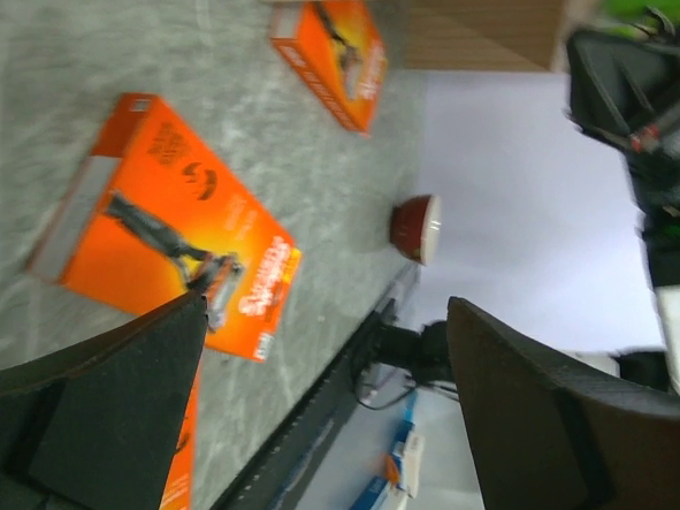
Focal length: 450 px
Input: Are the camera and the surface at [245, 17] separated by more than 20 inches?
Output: no
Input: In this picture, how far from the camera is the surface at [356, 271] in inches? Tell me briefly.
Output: That's 23.8 inches.
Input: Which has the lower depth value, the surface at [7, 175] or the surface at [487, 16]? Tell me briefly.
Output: The nearer one is the surface at [7, 175].
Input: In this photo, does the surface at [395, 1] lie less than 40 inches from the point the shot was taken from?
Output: yes
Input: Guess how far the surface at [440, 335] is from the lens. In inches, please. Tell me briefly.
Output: Maybe 26.8 inches.
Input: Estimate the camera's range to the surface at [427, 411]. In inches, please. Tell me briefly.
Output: 45.9 inches or so.
